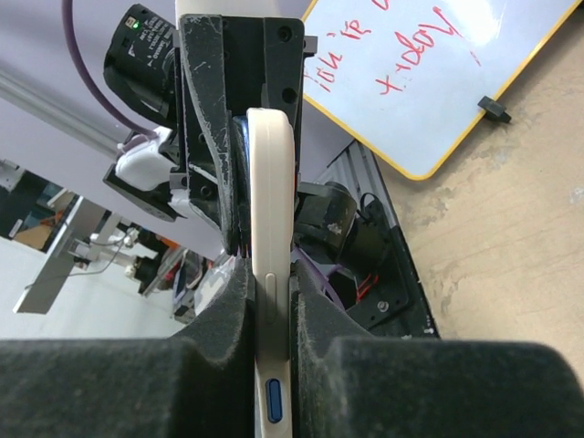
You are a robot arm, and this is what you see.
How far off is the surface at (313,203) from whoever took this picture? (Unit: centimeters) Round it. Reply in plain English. Measured from the camera, the surface at (313,203) is 47 centimeters away.
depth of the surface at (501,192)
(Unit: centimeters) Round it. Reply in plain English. The surface at (501,192) has a depth from the camera of 44 centimeters.
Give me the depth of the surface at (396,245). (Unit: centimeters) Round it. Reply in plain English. The surface at (396,245) appears at a camera distance of 53 centimeters.
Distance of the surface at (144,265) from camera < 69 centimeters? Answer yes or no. No
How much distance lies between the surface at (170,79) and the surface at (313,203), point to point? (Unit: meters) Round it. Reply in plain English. distance from the surface at (170,79) to the surface at (313,203) is roughly 0.24 meters
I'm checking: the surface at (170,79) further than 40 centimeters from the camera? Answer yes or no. No
